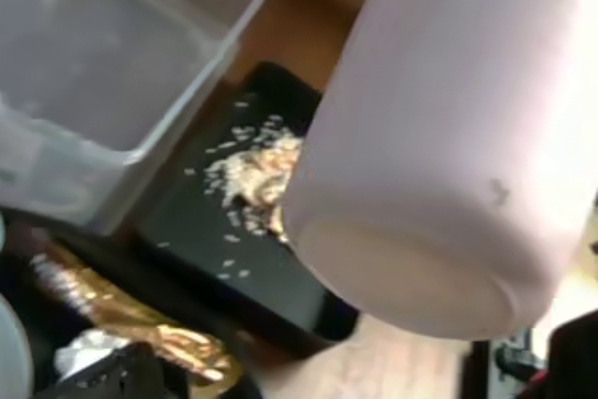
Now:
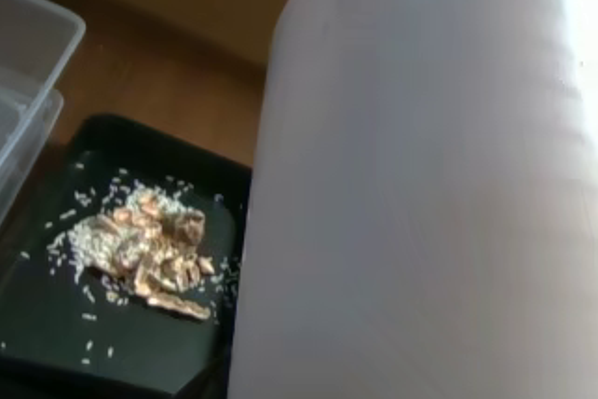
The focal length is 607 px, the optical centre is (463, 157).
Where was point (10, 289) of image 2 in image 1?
[174, 199]
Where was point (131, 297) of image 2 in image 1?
[266, 230]
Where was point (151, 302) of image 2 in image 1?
[282, 240]
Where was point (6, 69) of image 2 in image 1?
[199, 9]
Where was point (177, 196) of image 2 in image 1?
hidden
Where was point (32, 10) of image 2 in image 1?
out of view
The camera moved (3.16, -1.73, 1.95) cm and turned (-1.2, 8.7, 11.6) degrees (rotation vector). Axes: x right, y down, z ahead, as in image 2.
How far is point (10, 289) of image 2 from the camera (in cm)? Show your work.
In image 1: (174, 199)
Lens distortion: too large to triangulate
Depth by eye ≈ 43.4 cm
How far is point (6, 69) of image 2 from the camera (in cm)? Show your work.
In image 1: (199, 9)
Lens distortion: too large to triangulate
Depth by eye ≈ 56.7 cm
